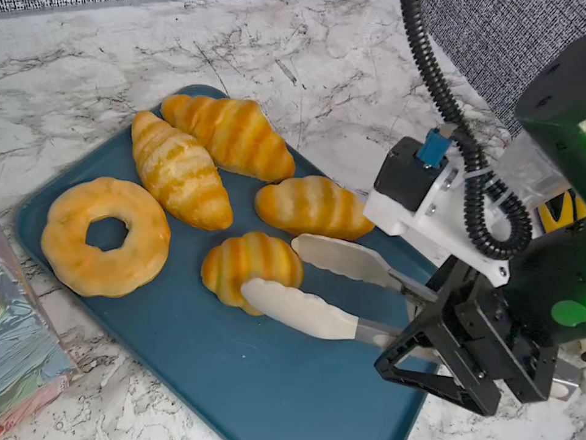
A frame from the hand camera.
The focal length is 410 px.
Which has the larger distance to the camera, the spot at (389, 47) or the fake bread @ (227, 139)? spot at (389, 47)
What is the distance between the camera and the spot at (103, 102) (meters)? 0.440
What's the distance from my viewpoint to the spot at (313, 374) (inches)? 14.1
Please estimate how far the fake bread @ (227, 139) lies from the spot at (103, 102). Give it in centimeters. 15.3
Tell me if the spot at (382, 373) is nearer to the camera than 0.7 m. Yes
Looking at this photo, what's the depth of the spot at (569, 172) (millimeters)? 199
